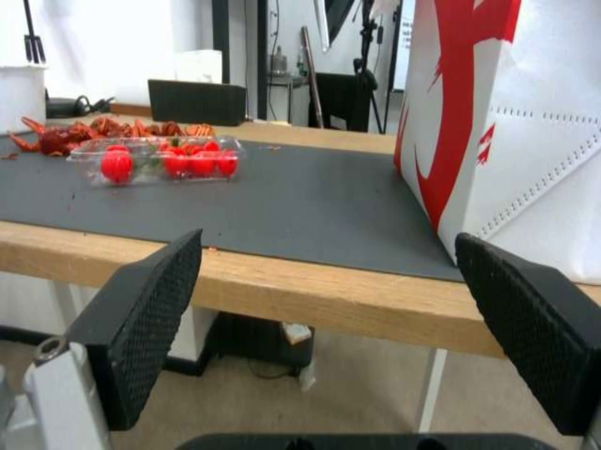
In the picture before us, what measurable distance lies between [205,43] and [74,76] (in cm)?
39.3

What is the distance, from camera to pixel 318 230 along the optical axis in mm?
290

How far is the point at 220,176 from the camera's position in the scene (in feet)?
1.330

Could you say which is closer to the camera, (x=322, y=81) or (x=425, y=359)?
(x=425, y=359)

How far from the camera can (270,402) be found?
1098mm

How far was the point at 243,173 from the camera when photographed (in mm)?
437

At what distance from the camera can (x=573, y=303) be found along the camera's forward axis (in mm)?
76

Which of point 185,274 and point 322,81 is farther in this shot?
point 322,81

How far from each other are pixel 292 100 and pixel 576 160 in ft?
5.692

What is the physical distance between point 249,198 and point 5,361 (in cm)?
144.7

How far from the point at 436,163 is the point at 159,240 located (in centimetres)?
26.1

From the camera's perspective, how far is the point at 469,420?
1069 mm

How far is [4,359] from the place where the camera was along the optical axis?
1192 millimetres

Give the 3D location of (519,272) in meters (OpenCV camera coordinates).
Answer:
(0.063, 0.010, 0.087)

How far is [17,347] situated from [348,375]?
136.7 cm

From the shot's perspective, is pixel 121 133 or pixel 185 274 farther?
pixel 121 133

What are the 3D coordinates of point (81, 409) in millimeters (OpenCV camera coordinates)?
(-46, 28, 62)

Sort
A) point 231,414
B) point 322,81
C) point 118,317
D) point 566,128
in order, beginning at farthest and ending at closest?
point 322,81 > point 231,414 > point 566,128 > point 118,317

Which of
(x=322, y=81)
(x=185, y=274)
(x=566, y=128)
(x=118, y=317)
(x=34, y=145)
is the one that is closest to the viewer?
(x=118, y=317)

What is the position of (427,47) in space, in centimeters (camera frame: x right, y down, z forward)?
(13.2, -14.1, 31.6)

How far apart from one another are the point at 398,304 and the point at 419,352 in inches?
50.11

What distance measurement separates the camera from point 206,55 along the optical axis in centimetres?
77.1

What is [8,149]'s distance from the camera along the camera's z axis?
1.549 feet
